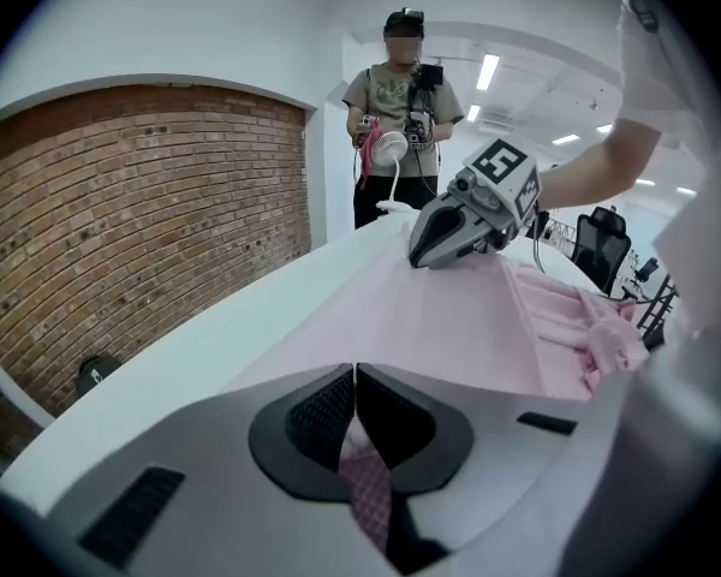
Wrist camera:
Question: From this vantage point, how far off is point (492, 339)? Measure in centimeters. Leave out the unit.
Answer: 14.1

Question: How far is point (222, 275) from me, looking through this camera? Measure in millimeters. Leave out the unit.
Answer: 968

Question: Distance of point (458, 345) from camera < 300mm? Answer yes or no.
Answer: Yes

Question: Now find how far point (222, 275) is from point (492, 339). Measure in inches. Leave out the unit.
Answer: 50.7

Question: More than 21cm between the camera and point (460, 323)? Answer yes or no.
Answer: No

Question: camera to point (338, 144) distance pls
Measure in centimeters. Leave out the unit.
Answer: 128.6

